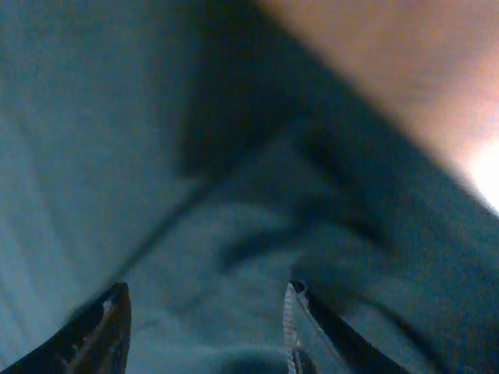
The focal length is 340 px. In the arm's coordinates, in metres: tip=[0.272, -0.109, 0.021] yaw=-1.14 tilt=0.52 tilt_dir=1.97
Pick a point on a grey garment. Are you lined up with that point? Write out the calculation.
Grey garment: pixel (164, 160)
Spot straight below the gripper: (253, 249)
Error right in the image ≈ -0.038 m
Error up in the image ≈ 0.026 m
Image right, in the arm's axes = (cos(yaw), sin(yaw)) = (cos(-1.14), sin(-1.14)) = (0.418, -0.909)
Image up, in the arm's axes = (-sin(yaw), cos(yaw)) = (0.909, 0.418)
Move = error right × image right + error up × image up = -0.038 × (0.418, -0.909) + 0.026 × (0.909, 0.418) = (0.008, 0.045) m
Goal = tip + move = (0.272, -0.109) + (0.008, 0.045) = (0.280, -0.064) m
Length of the move = √(0.008² + 0.045²) = 0.046 m
Lined up (within 0.02 m)? 0.046 ≥ 0.02, so no
